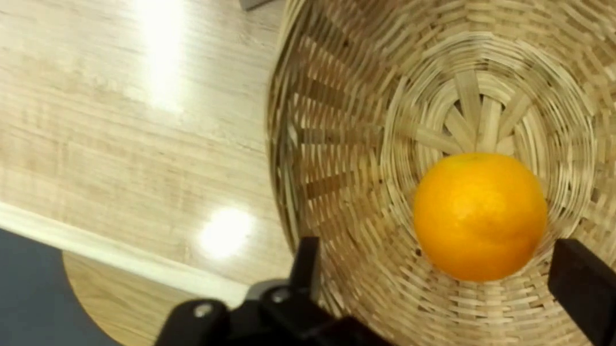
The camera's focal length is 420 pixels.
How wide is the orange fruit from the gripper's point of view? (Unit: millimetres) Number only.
54
